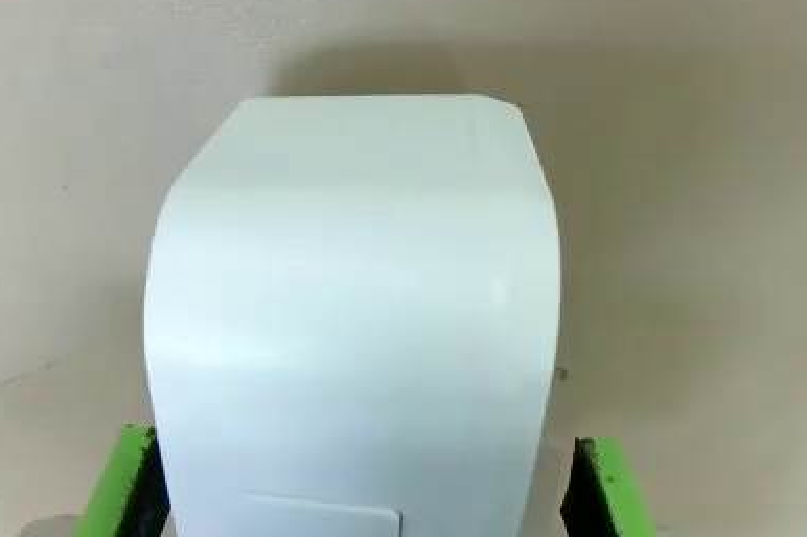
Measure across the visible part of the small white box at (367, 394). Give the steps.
True size: about 5.1 cm
Edges: (149, 394), (548, 394)
Size in pixels = 548 - 149 = 399 px
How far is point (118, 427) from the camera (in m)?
0.184
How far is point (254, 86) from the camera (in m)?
0.143
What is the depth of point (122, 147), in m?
0.151
